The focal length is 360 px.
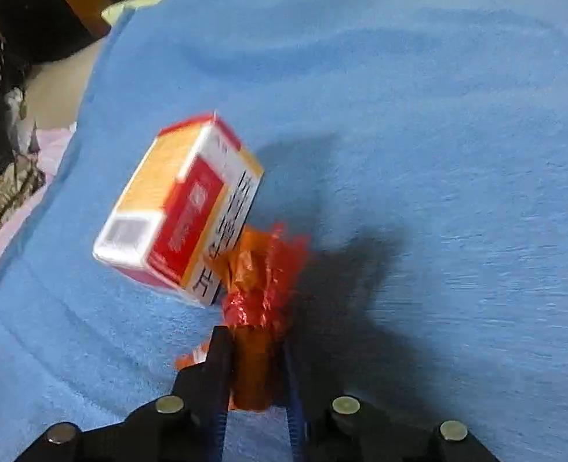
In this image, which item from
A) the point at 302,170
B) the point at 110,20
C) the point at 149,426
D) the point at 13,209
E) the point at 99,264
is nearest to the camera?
the point at 149,426

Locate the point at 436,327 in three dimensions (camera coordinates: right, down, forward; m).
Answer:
(0.056, 0.034, 0.118)

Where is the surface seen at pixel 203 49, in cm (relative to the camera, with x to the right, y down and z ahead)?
(-7.8, -18.6, 32.4)

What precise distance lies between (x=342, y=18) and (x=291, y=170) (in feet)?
0.703

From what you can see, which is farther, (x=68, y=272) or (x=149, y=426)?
(x=68, y=272)

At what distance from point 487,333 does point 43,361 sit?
9.48 inches

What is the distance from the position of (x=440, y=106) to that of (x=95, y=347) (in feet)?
0.789

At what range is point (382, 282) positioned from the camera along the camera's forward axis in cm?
13.8

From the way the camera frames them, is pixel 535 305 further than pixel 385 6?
No

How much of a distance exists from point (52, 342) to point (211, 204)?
14.8cm

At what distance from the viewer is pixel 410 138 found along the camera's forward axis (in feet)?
0.590

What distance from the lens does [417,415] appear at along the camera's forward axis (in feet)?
0.335

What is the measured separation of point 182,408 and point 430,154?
15.9cm

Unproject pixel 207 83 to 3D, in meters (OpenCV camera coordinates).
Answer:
(-0.070, -0.140, 0.313)

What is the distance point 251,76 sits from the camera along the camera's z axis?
0.956ft

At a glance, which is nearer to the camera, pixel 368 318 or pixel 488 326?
pixel 488 326

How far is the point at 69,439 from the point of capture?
5.5 centimetres

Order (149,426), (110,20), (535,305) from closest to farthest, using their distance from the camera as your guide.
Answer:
(149,426)
(535,305)
(110,20)

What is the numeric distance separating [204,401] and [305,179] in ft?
0.444

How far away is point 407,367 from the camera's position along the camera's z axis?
0.374ft

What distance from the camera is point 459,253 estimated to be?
0.432ft

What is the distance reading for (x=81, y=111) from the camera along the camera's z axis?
14.97 inches

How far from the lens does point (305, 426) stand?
70 millimetres
